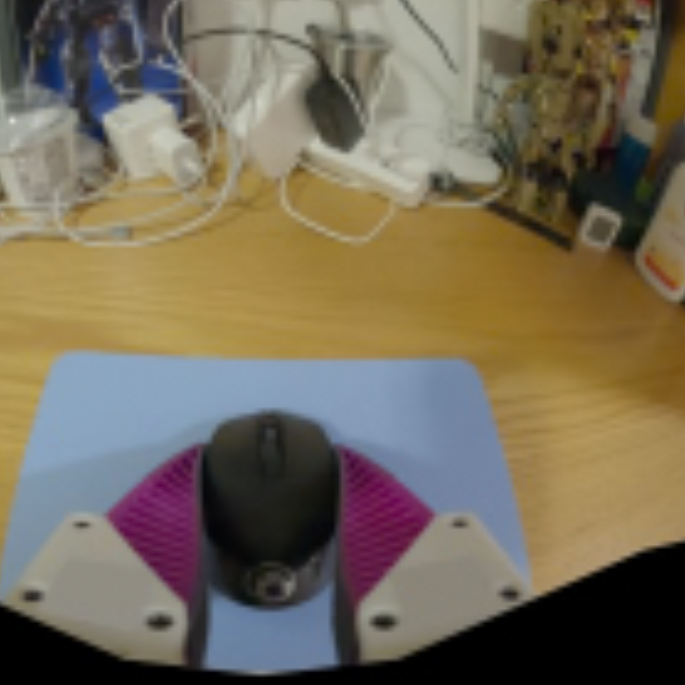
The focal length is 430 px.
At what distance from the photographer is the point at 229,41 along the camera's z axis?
387mm

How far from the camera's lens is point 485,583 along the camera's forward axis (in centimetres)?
8.3

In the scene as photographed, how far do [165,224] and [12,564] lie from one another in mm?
279

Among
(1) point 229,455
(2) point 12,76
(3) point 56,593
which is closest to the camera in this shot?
(3) point 56,593

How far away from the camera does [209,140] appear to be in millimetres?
403

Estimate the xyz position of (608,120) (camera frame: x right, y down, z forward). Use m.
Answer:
(0.386, -0.276, 0.445)

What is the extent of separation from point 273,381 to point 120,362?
0.093 meters

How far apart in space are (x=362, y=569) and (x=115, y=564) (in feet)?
0.188

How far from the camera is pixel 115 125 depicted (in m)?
0.318

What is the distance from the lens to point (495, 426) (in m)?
0.249

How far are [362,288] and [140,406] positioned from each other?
169 mm

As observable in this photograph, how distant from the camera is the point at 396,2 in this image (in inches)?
14.71

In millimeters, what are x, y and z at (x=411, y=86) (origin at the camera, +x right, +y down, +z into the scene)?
(98, -308, 461)

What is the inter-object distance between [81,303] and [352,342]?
0.187 metres

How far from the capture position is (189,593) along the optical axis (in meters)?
0.077

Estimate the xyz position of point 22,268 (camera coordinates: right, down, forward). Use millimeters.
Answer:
(-247, -52, 265)

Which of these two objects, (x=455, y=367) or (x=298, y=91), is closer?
(x=455, y=367)

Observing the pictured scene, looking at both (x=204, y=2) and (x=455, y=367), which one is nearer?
(x=455, y=367)

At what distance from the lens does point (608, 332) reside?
31.8 cm

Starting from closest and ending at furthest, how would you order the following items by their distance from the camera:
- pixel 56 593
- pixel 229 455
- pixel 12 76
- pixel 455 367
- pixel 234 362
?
1. pixel 56 593
2. pixel 229 455
3. pixel 234 362
4. pixel 455 367
5. pixel 12 76

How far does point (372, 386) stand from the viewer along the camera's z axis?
252 mm

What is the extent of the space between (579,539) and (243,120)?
1.298 feet
